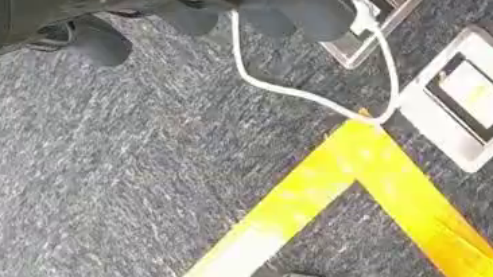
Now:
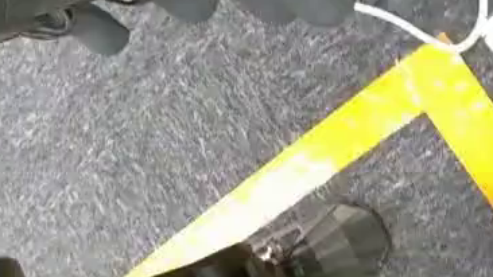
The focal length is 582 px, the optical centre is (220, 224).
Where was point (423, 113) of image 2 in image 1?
[356, 181]
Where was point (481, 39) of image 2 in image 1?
[397, 111]
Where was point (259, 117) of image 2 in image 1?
[205, 199]
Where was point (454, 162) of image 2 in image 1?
[390, 223]
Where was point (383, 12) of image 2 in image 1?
[307, 93]
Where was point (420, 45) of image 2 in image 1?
[345, 120]
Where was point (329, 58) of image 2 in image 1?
[264, 138]
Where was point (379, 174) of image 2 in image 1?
[324, 241]
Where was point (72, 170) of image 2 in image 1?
[29, 266]
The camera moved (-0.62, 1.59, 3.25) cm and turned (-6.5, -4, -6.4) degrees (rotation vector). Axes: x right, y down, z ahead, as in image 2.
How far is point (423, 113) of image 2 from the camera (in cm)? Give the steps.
Same point in image 1: (356, 181)
Lens distortion: small
Without the rotation = (356, 181) rotated by (6.5, 4, 6.4) degrees = (410, 131)
Shift in y = 131 − 113 = 18 px
Pixels from centre = 131 − 224 = -93 px
Depth = (focal length × move down − pixels from centre × move ahead) / shift = (582 × 1.59 − (-93) × 3.25) / 18 = (925.38 − (-302.25)) / 18 = 1227.63 / 18 = 68.2 cm
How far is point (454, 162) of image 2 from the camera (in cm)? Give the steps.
Same point in image 1: (390, 223)
Lens distortion: small
Without the rotation = (390, 223) rotated by (6.5, 4, 6.4) degrees = (439, 178)
Shift in y = 178 − 162 = 16 px
Pixels from centre = 178 − 224 = -46 px
Depth = (focal length × move down − pixels from centre × move ahead) / shift = (582 × 1.59 − (-46) × 3.25) / 16 = (925.38 − (-149.5)) / 16 = 1074.88 / 16 = 67.2 cm
